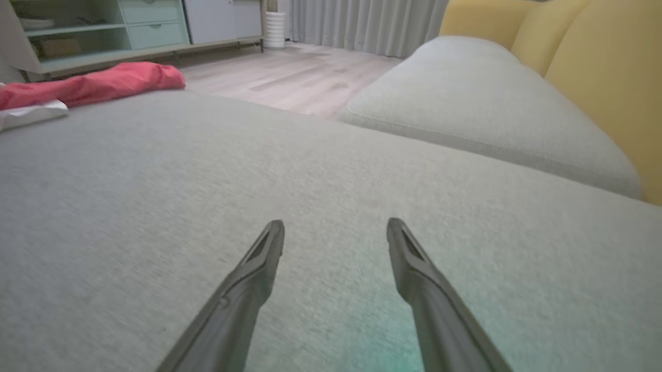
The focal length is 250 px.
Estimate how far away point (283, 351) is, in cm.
10.8
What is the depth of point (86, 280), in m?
0.127
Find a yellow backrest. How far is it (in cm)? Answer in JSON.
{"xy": [605, 67], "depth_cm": 65.1}
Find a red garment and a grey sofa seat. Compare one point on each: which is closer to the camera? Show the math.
Red garment: at (134, 78), depth ≈ 37.4 cm
Grey sofa seat: at (148, 182), depth ≈ 18.9 cm
Depths: 18.9 < 37.4
Closer: grey sofa seat
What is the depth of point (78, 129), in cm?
25.9
